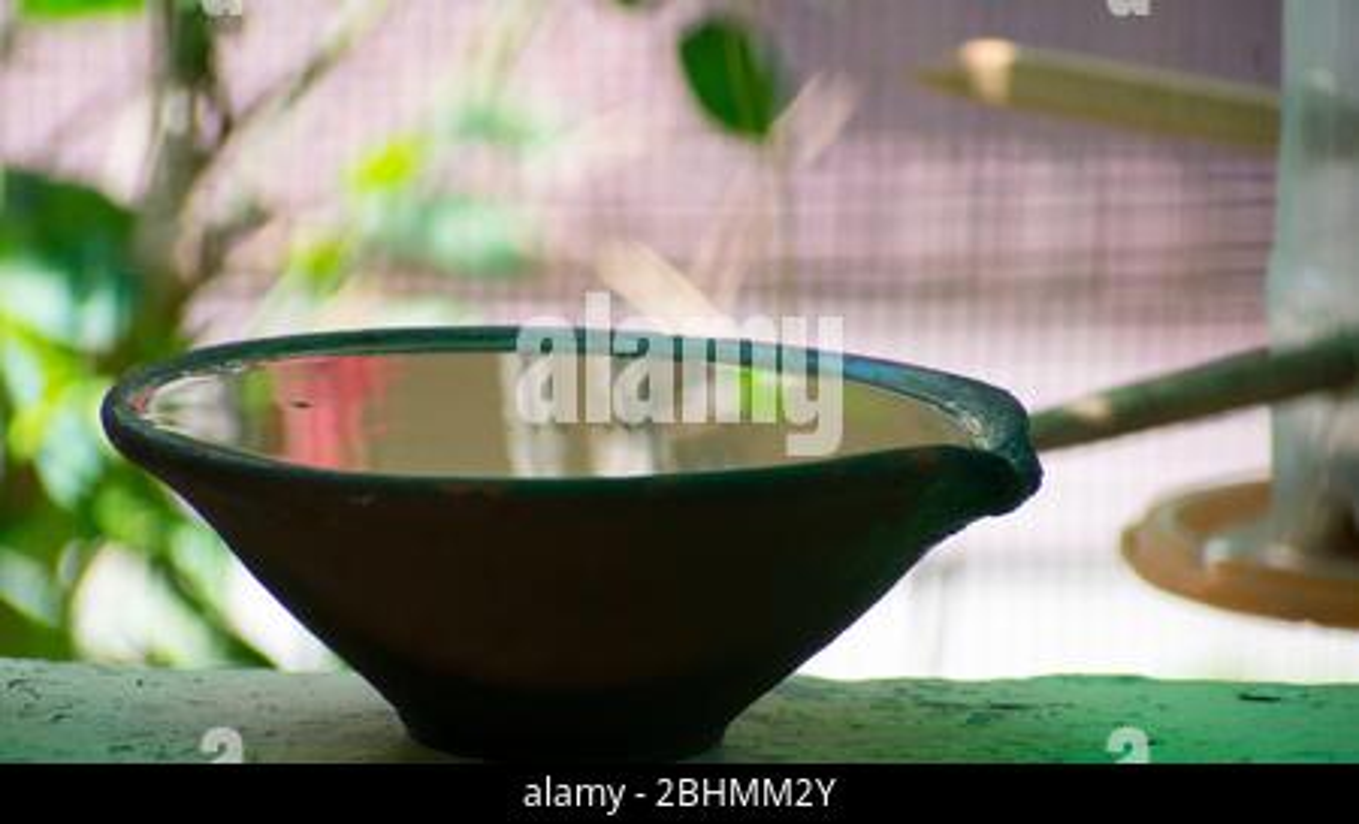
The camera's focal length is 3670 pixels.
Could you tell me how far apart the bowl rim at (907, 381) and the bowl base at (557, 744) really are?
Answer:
15 cm
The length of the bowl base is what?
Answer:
9 cm
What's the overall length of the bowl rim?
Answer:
25 cm
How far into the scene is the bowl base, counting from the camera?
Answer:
99 cm
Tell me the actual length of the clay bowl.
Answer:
23 cm
